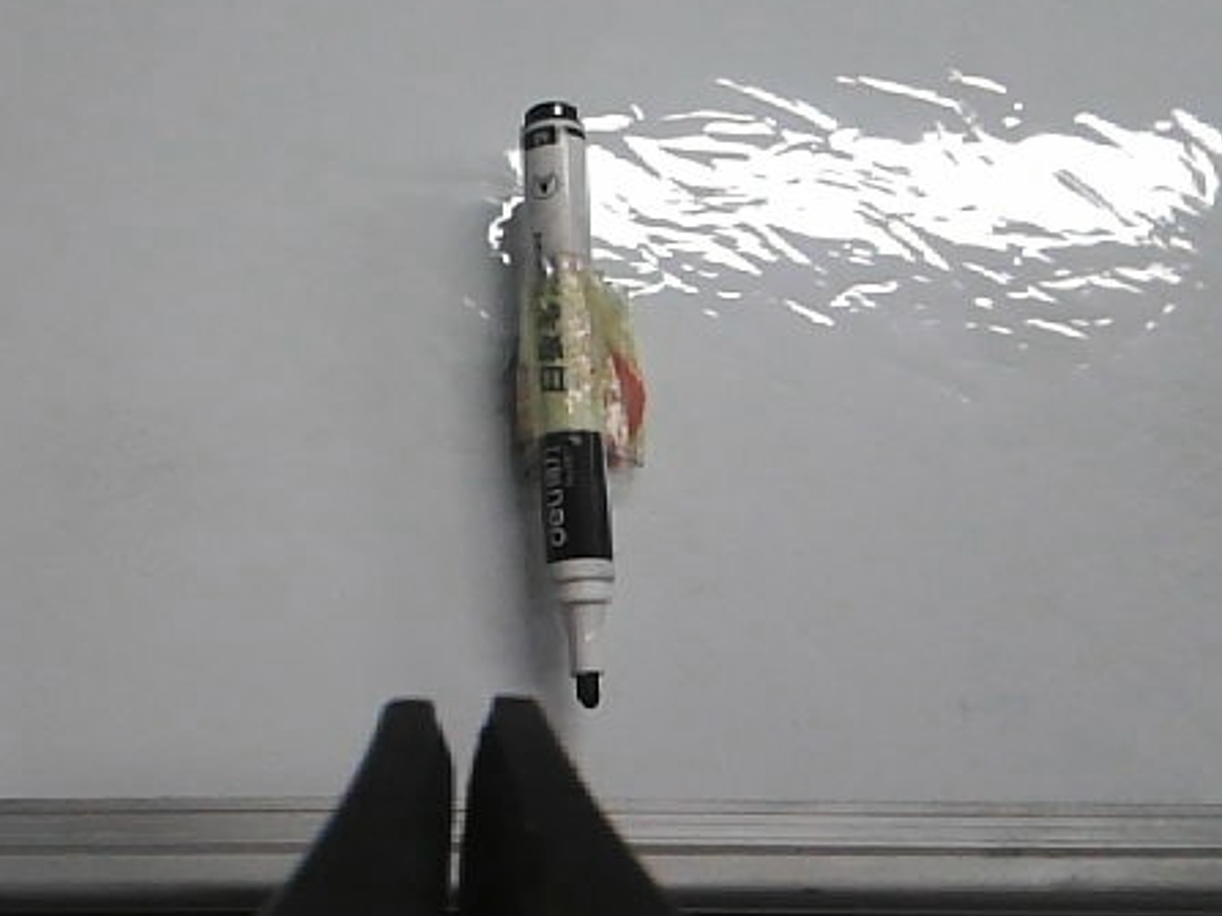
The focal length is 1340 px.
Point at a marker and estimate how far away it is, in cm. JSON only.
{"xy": [559, 345], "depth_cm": 29.2}
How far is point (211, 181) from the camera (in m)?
0.330
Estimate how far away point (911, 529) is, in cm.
30.9
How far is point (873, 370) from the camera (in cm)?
32.1
